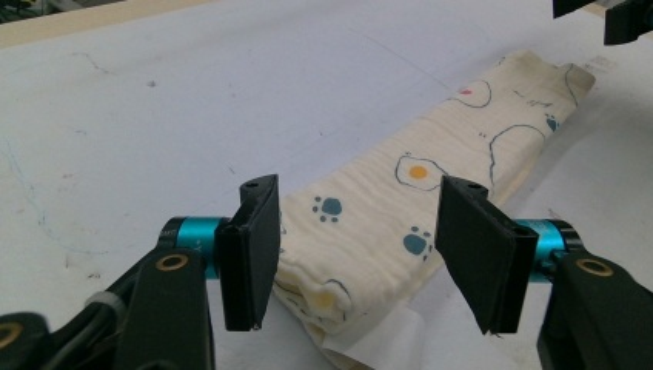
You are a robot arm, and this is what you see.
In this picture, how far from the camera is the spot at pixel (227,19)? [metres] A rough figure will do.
approx. 0.31 m
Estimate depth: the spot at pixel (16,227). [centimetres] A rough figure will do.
approx. 16 cm
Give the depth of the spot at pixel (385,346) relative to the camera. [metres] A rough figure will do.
approx. 0.13 m
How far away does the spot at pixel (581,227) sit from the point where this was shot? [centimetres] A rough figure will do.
approx. 21 cm
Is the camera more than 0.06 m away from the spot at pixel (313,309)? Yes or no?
yes
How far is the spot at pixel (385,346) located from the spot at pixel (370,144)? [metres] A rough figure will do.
approx. 0.13 m
